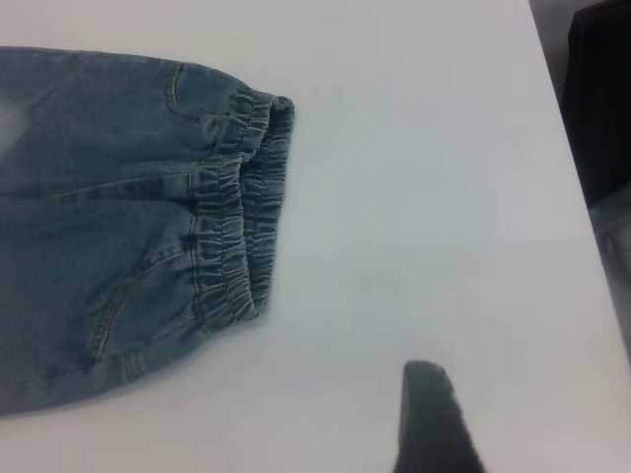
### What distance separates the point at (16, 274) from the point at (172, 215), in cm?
About 13.1 cm.

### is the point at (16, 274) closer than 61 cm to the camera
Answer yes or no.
Yes.

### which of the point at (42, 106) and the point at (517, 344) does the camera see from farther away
The point at (42, 106).

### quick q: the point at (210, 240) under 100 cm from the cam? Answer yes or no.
Yes.

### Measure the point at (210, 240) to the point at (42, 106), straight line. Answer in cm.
About 22.6 cm.

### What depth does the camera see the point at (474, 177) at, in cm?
About 49.3 cm.

